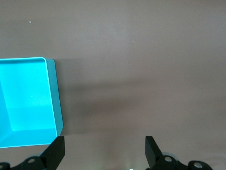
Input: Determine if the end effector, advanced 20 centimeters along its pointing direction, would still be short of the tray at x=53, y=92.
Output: Yes.
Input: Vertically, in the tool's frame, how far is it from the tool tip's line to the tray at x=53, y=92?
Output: Up 1.0 centimeters.
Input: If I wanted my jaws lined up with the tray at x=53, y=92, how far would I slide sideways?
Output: Left 21.4 centimeters.
